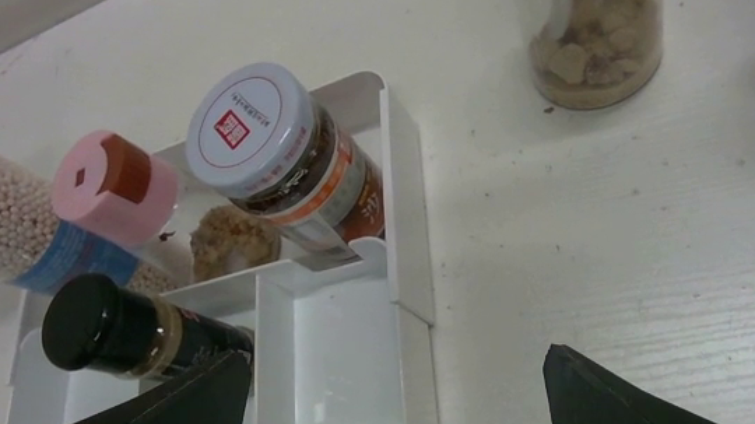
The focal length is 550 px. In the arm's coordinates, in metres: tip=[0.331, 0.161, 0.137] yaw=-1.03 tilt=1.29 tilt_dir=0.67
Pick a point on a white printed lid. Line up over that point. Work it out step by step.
White printed lid: pixel (264, 125)
Where the gripper would land: (511, 423)
Offset right in the image ≈ -0.067 m
Offset up in the image ≈ 0.111 m
Image right, in the arm's axes = (cos(yaw), sin(yaw)) = (cos(-1.03), sin(-1.03)) = (0.515, -0.857)
Image up, in the arm's axes = (-sin(yaw), cos(yaw)) = (0.857, 0.515)
Move = offset right × image right + offset up × image up = -0.067 × (0.515, -0.857) + 0.111 × (0.857, 0.515) = (0.061, 0.115) m
New position = tip + move = (0.331, 0.161) + (0.061, 0.115) = (0.392, 0.276) m
Length of the move = √(0.061² + 0.115²) = 0.130 m
Lined up before moving (within 0.02 m)? 0.130 ≥ 0.02, so no
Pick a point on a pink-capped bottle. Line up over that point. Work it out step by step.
Pink-capped bottle: pixel (112, 181)
Where the gripper would land: (511, 423)
Offset right in the image ≈ -0.140 m
Offset up in the image ≈ 0.099 m
Image right, in the arm's axes = (cos(yaw), sin(yaw)) = (cos(-1.03), sin(-1.03)) = (0.515, -0.857)
Image up, in the arm's axes = (-sin(yaw), cos(yaw)) = (0.857, 0.515)
Move = offset right × image right + offset up × image up = -0.140 × (0.515, -0.857) + 0.099 × (0.857, 0.515) = (0.013, 0.171) m
New position = tip + move = (0.331, 0.161) + (0.013, 0.171) = (0.344, 0.332) m
Length of the move = √(0.013² + 0.171²) = 0.171 m
Lined up before moving (within 0.02 m)? 0.171 ≥ 0.02, so no
